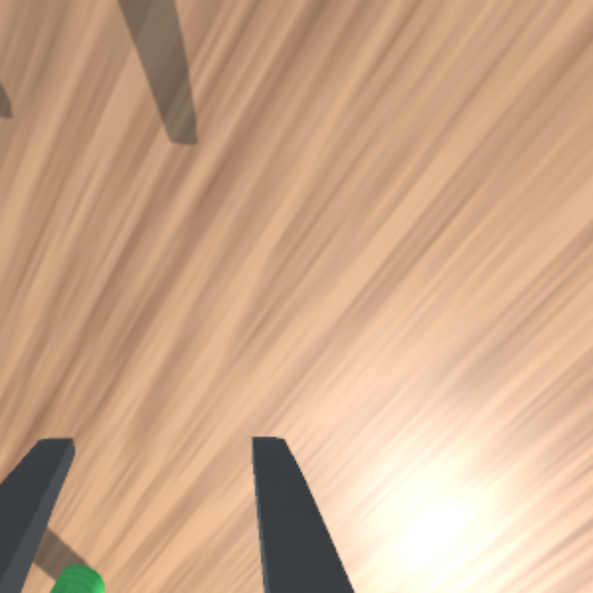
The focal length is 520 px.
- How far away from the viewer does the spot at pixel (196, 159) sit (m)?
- The camera is separated from the spot at pixel (196, 159) by 0.147 metres.
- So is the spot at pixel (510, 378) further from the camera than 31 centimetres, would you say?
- no
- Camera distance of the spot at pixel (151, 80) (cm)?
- Relative to the camera, the spot at pixel (151, 80) sits at a depth of 14.3 centimetres.
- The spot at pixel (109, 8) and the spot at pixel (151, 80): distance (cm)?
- The 3D distance between the spot at pixel (109, 8) and the spot at pixel (151, 80) comes to 1.8 centimetres.
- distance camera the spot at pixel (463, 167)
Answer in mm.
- In this image, the depth of the spot at pixel (463, 167) is roughly 148 millimetres.
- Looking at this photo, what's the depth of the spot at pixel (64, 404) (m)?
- The spot at pixel (64, 404) sits 0.166 metres from the camera.
